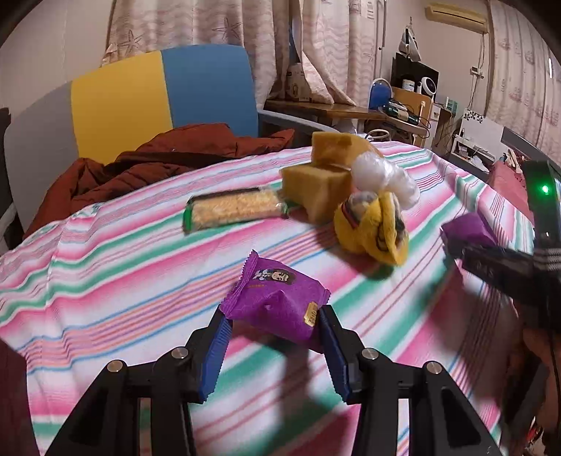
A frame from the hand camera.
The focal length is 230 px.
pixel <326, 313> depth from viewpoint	10.1 cm
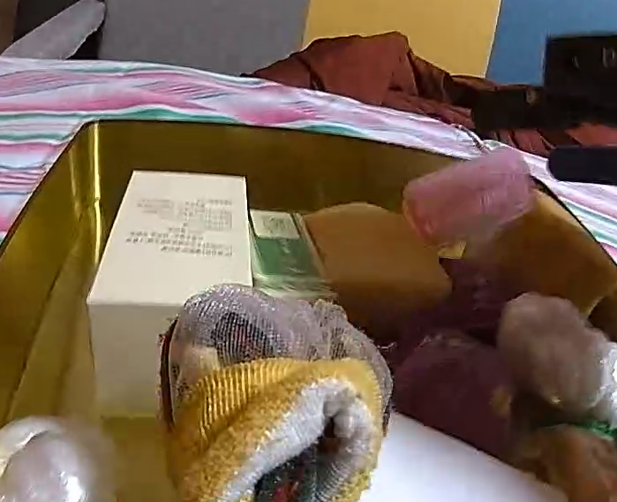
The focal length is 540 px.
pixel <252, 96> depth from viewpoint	45.9 cm
